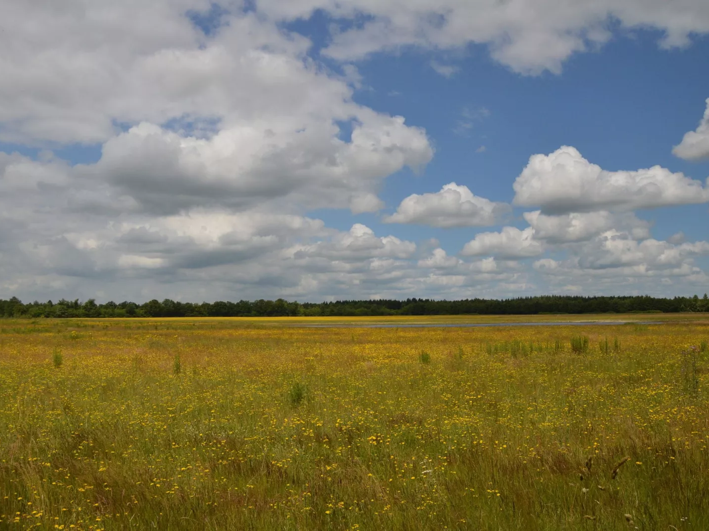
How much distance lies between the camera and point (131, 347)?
30997 mm

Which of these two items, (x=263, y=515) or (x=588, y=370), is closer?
(x=263, y=515)

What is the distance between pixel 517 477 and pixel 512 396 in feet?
20.6

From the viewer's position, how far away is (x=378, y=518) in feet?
17.4

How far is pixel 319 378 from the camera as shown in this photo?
16001mm

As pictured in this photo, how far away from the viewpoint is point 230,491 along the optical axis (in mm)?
6373

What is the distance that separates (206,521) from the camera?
5.25 metres

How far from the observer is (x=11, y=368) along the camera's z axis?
1883 cm

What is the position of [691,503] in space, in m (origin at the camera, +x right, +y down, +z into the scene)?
(3.82, 2.71, 5.50)

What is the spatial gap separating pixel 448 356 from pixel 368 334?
2600 centimetres

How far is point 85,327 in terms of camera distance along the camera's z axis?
60423 millimetres

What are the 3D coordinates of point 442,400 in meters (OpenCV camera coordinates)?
(2.24, 3.45, 12.14)

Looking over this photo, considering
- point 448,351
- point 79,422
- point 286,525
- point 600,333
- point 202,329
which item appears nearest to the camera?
point 286,525

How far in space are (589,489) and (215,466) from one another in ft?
17.4

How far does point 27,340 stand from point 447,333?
36849 mm

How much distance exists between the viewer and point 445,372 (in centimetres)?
1724

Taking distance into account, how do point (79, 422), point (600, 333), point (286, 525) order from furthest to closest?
point (600, 333)
point (79, 422)
point (286, 525)

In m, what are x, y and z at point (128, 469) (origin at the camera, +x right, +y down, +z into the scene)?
(-3.42, 3.10, 7.11)

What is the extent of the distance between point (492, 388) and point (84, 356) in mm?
21858

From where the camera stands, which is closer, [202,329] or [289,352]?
[289,352]

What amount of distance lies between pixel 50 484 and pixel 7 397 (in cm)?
807

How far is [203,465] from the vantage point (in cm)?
737
